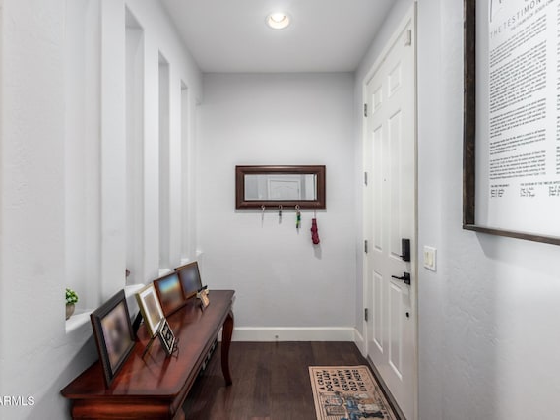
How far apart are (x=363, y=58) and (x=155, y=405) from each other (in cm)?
287

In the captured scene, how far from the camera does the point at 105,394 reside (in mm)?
1141

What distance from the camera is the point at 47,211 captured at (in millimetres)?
1113

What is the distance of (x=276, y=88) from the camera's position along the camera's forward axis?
3.29 metres

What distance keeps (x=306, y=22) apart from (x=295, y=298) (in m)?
2.33

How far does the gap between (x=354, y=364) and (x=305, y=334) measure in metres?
0.60

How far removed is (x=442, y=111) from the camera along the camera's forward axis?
4.89ft

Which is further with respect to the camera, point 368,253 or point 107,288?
point 368,253

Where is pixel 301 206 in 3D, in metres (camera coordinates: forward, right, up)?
(3.26, 0.20, 0.04)

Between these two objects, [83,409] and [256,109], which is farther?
[256,109]

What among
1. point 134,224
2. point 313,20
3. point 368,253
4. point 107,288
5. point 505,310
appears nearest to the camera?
point 505,310

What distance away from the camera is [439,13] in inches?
60.1

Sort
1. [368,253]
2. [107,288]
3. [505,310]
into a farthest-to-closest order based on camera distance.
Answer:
[368,253] > [107,288] > [505,310]

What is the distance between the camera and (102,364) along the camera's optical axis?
117 centimetres

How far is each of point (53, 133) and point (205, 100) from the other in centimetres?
230

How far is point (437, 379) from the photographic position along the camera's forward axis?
1.57 m

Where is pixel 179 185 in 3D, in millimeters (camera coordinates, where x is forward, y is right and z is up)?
(2601, -750, 184)

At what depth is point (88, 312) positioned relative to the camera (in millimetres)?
1401

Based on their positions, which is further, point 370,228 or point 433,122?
point 370,228

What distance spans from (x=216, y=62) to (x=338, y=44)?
3.52 feet

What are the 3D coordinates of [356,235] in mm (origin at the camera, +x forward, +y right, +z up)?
(3259, 719, -240)

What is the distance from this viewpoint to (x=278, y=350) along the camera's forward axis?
10.1 feet

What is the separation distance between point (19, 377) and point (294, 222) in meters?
2.50
